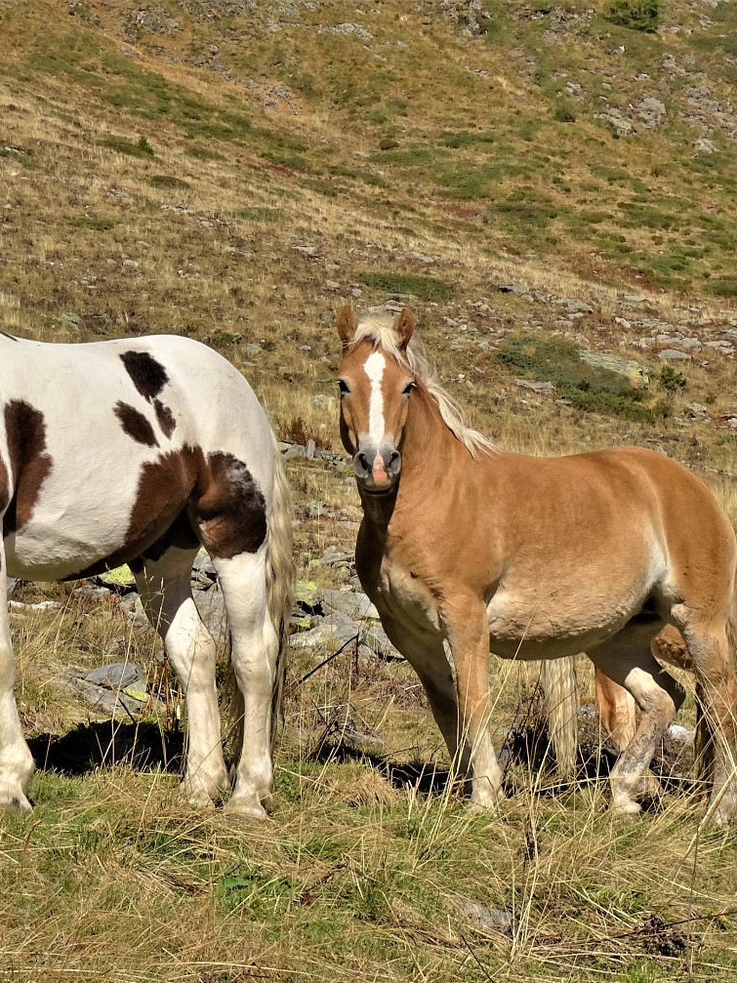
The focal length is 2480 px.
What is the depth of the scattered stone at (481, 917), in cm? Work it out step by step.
Opposite edges: (450, 902), (514, 921)
True size ≈ 25.9 cm
Size in the image = √((514 − 450)² + (921 − 902)²) = 67 px
Depth = focal length × true size ÷ size in the image = 2480 × 25.9 ÷ 67 = 958.7 cm
